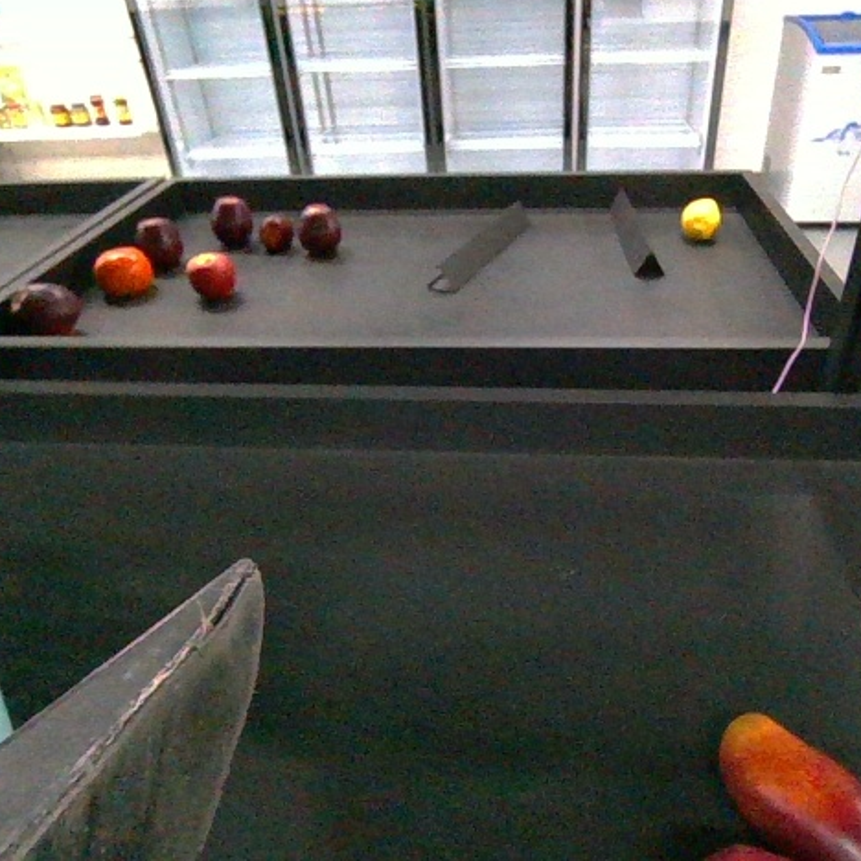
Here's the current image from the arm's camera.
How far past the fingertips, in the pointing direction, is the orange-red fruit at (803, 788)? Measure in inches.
8.0

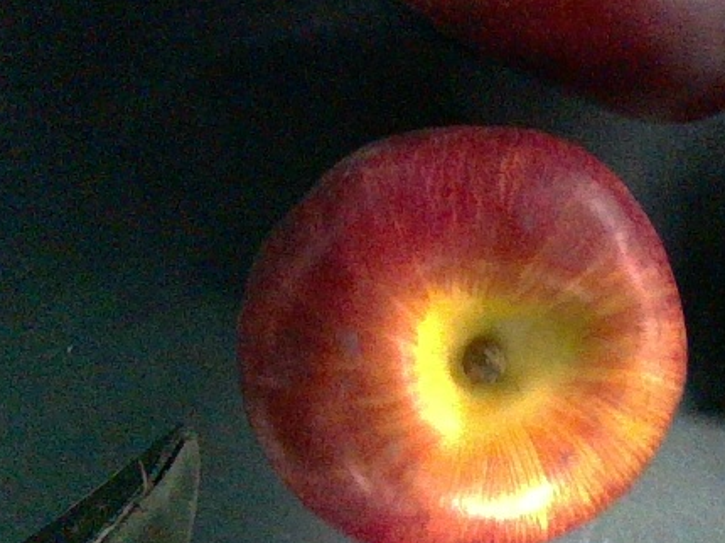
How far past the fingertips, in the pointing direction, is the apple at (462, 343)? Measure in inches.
0.4

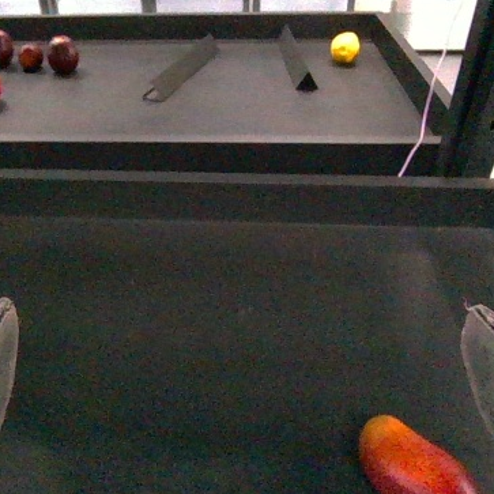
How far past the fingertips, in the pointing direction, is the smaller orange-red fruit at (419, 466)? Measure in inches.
8.0

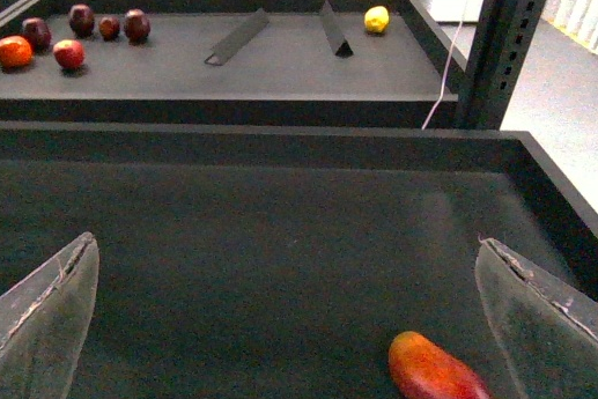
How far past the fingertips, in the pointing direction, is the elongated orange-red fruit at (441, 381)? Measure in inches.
7.8

